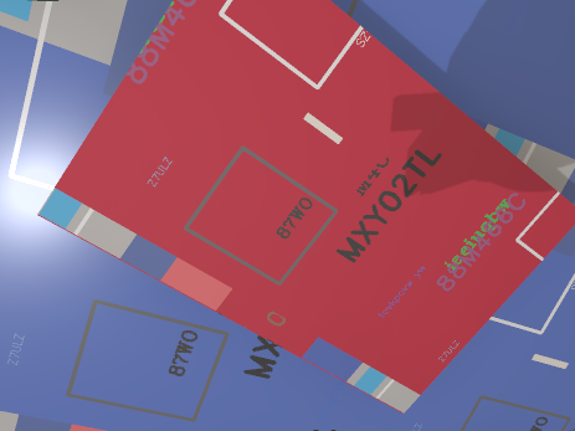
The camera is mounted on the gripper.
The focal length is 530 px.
The distance between the lens and the book @ 309,190 is 21 cm.
Point 453,405 and the book @ 309,190 are 15 cm apart.
From point 401,129 to point 167,265 it is 11 cm.
